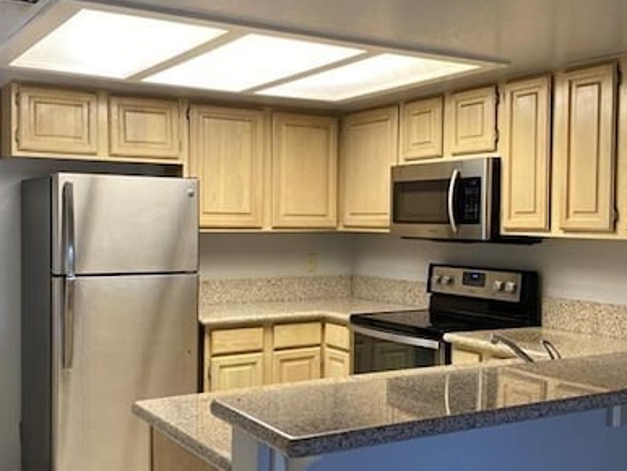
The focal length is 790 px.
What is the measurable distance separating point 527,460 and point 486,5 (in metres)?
1.32

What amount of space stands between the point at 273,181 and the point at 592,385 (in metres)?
2.85

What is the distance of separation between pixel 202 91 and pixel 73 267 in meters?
1.05

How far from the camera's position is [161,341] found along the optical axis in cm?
383

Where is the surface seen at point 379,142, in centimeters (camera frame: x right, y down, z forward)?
(36, -52, 437)

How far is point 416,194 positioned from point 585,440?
2.19 m

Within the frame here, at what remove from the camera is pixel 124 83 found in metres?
3.66

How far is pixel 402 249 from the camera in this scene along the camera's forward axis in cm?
480

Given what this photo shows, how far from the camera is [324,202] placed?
4.65 m

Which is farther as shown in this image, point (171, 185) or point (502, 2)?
point (171, 185)

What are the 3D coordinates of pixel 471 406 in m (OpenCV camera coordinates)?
(0.33, 0.35, 1.62)

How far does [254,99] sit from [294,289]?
51.5 inches

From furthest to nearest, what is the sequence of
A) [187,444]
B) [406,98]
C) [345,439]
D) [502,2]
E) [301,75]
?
[406,98]
[301,75]
[502,2]
[187,444]
[345,439]

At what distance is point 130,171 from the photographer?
435cm

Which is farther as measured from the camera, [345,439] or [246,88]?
[246,88]

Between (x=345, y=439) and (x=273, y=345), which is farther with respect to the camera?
(x=273, y=345)

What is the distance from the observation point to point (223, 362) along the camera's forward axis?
4.10m

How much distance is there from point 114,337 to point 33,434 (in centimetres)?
71

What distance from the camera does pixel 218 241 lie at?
4.66 metres

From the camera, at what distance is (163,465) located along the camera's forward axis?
2.13 meters

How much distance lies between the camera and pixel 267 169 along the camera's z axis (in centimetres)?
443

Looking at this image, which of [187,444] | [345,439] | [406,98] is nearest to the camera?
[345,439]

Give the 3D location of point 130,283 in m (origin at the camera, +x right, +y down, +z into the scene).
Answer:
(-0.87, 0.23, 3.73)
